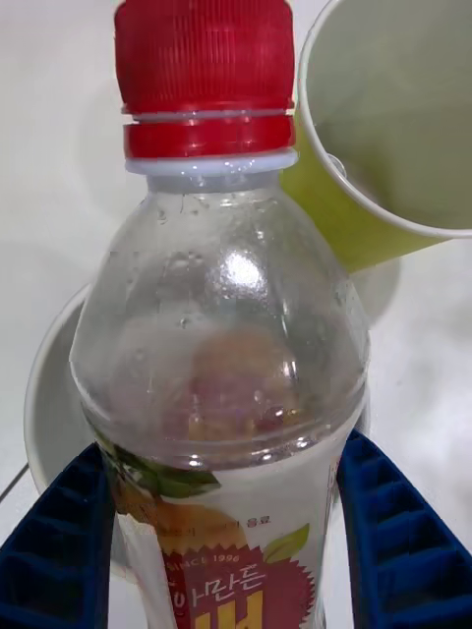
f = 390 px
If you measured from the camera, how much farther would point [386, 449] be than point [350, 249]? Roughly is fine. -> 13 cm
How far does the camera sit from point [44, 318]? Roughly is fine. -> 45 cm
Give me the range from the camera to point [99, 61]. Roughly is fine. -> 47 cm
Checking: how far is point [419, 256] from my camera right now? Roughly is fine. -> 50 cm
